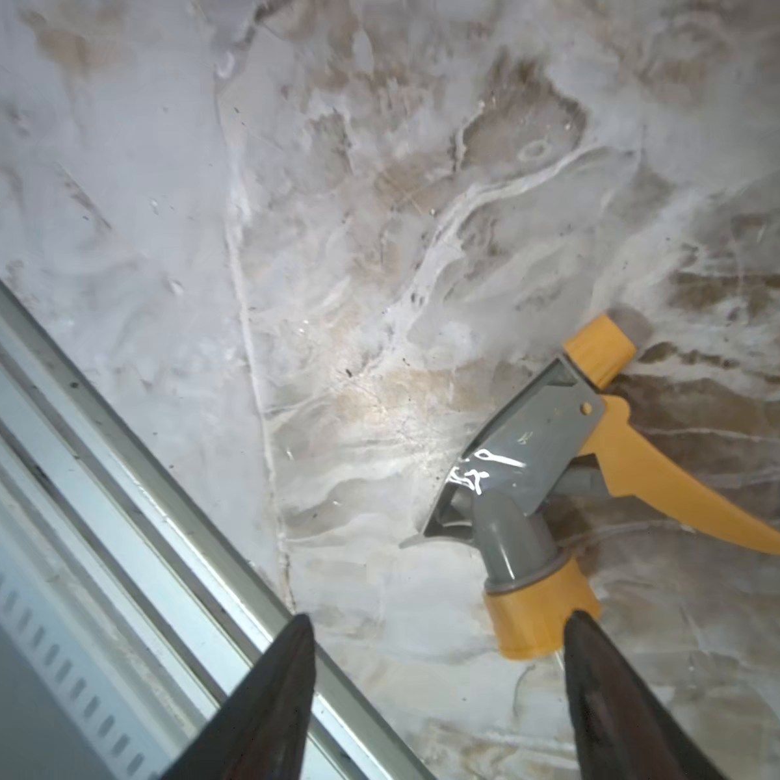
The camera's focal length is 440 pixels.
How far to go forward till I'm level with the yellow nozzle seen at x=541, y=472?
3.6 cm
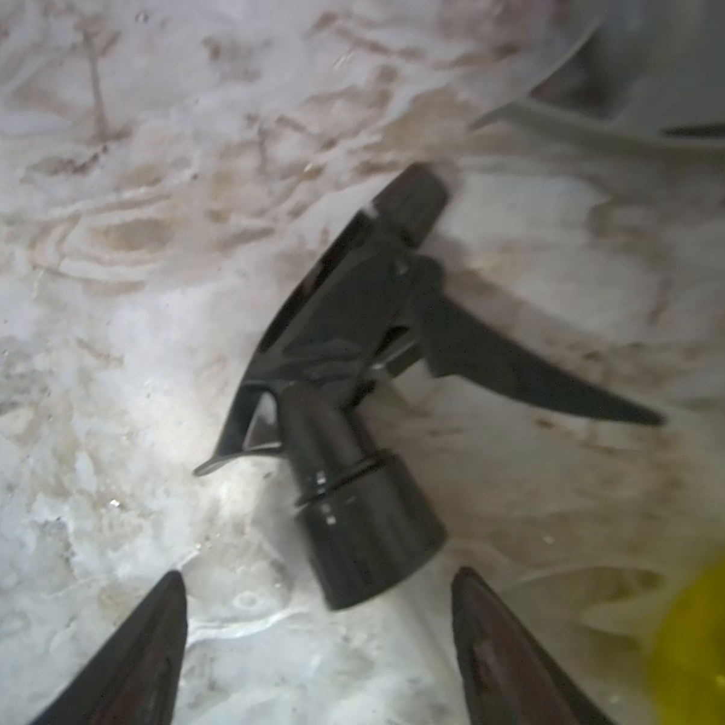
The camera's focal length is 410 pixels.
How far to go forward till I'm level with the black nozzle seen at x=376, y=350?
2.5 cm
